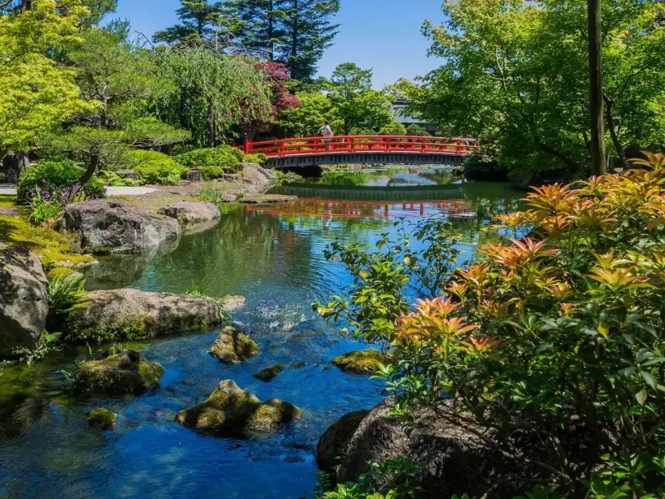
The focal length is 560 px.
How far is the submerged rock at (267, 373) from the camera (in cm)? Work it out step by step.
Opposite edges: (259, 380), (282, 363)
Real size: about 29.7 cm
Apparent size = sqrt((282 - 259)^2 + (380 - 363)^2) = 29 px
Distance = focal length * real size / apparent size = 560 * 29.7 / 29 = 573.5 cm
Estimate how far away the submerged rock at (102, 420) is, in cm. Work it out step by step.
Opposite edges: (86, 418), (117, 418)
Real size: about 26.5 cm
Apparent size = 117 - 86 = 31 px
Distance = focal length * real size / apparent size = 560 * 26.5 / 31 = 478.7 cm
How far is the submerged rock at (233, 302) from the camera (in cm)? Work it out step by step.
Opposite edges: (220, 305), (245, 299)
Real size: about 40.0 cm
Apparent size = sqrt((245 - 220)^2 + (305 - 299)^2) = 26 px
Distance = focal length * real size / apparent size = 560 * 40.0 / 26 = 861.5 cm
